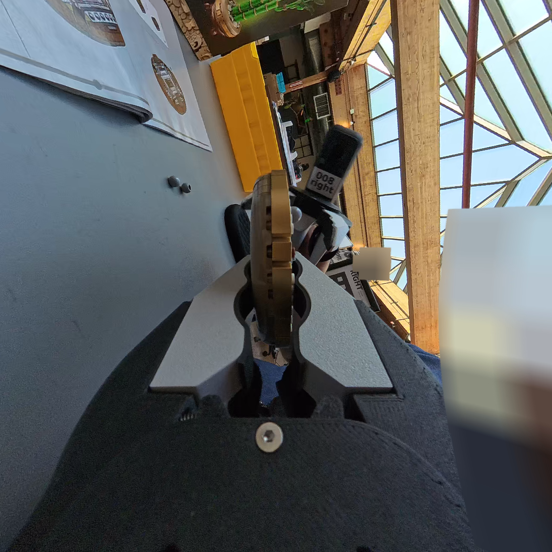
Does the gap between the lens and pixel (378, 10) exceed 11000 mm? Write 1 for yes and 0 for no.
0
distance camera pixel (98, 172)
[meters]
0.137 m
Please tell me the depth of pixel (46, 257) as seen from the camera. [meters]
0.100 m
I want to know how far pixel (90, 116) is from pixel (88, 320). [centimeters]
12.3 cm
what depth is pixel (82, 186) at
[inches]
4.9 in
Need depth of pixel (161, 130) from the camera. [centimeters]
22.0 cm
